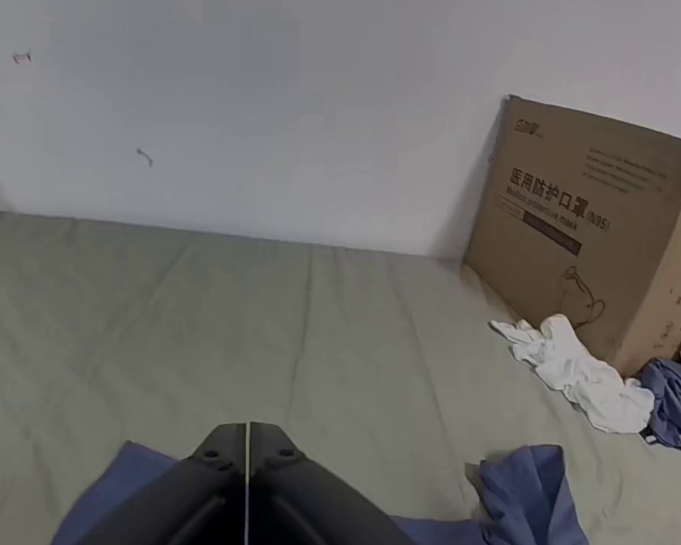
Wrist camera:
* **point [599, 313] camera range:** 80.5 cm
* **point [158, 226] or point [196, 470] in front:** Point [196, 470]
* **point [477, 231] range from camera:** 125.1 cm
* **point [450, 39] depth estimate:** 100.1 cm
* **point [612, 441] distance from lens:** 62.4 cm
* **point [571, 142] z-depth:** 90.0 cm
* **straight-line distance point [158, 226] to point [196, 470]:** 100.8 cm
